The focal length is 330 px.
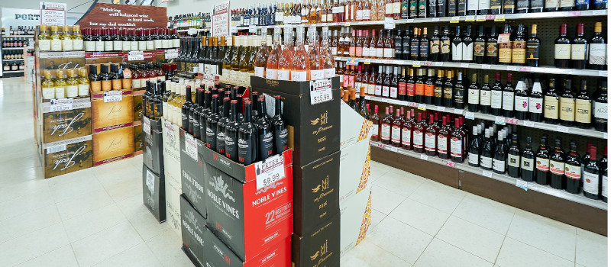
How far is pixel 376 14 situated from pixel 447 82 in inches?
47.0

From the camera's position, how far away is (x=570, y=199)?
243 cm

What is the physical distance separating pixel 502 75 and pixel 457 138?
75 centimetres

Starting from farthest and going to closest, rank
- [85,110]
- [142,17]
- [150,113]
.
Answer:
1. [142,17]
2. [85,110]
3. [150,113]

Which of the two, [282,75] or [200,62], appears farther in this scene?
[200,62]

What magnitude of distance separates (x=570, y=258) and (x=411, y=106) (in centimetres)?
184

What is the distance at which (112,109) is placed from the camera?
3.70 m

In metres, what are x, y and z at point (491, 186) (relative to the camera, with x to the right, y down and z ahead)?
(1.62, 0.46, 2.90)

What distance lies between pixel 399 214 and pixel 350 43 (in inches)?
90.0

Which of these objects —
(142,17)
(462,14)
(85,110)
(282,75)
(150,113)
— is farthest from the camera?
(142,17)

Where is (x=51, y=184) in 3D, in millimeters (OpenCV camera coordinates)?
(-2459, 492, 3215)

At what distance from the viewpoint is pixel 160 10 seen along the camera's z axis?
470 centimetres

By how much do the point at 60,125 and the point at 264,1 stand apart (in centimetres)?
431

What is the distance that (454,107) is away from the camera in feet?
10.2

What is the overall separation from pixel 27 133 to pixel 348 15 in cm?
492

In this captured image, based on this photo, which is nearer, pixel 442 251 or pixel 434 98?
pixel 442 251

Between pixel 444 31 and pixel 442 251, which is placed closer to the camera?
pixel 442 251

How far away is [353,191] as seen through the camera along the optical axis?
2.14 meters

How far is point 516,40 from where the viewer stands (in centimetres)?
267

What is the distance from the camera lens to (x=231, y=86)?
1.88m

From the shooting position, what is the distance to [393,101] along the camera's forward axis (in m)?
3.56

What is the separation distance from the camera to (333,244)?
1909mm

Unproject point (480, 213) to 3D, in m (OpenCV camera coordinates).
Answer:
(1.41, 0.65, 2.67)
